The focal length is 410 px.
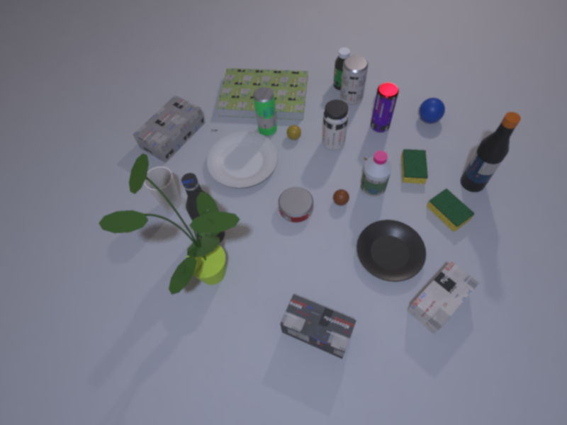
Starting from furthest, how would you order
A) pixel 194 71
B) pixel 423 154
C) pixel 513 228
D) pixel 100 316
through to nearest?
pixel 194 71, pixel 423 154, pixel 513 228, pixel 100 316

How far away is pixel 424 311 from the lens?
31.65 inches

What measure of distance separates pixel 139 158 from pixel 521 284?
2.680 ft

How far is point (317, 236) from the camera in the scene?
38.04 inches

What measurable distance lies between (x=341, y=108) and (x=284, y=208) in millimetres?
282

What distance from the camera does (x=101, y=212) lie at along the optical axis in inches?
40.51

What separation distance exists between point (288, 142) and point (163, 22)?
2.284 feet

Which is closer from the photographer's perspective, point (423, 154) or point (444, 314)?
point (444, 314)

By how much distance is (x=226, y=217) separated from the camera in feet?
2.101

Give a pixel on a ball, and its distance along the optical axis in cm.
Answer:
(293, 132), 108.5 cm

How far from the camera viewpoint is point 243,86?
1.188m

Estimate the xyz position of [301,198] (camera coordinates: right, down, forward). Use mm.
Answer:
(43, -33, 979)

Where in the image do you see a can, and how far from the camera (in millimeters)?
(265,110), 1040 millimeters

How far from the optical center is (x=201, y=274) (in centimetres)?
85.0

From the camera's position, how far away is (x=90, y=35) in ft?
4.556

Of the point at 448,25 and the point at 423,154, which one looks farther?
the point at 448,25

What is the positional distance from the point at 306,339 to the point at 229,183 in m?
0.433

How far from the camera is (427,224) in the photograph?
3.176 feet

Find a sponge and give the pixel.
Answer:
(450, 210)

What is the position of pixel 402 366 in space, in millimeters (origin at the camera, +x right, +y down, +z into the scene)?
(237, 306, 812)

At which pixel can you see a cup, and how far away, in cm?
[161, 180], 98.7 cm
